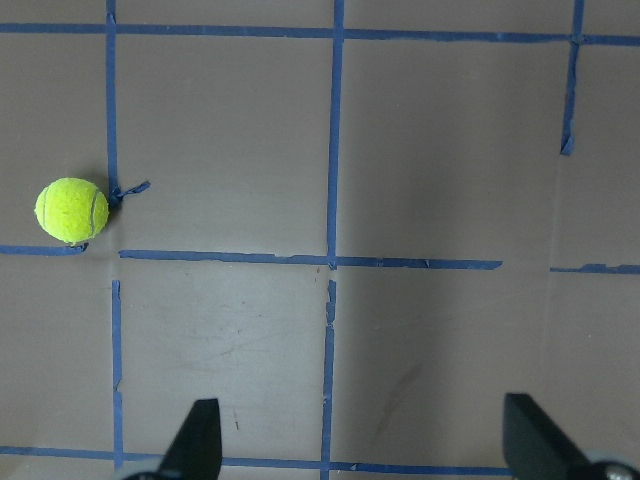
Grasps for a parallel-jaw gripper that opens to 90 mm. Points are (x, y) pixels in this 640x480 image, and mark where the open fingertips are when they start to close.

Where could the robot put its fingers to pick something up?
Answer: [[71, 168], [83, 250]]

